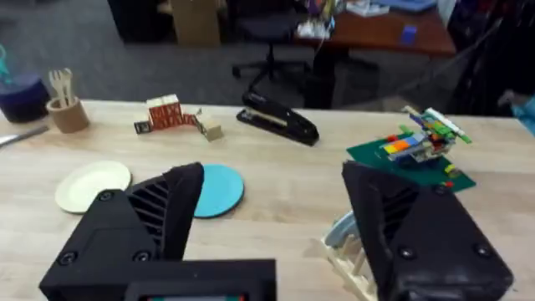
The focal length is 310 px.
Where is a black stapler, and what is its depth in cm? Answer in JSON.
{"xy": [264, 113], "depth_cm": 62.7}
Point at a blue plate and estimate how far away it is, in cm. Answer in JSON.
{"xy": [221, 192], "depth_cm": 50.1}
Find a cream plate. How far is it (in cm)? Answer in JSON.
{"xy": [104, 175], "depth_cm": 53.7}
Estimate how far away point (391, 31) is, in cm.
139.8
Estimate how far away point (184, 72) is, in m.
2.756
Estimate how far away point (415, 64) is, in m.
2.810
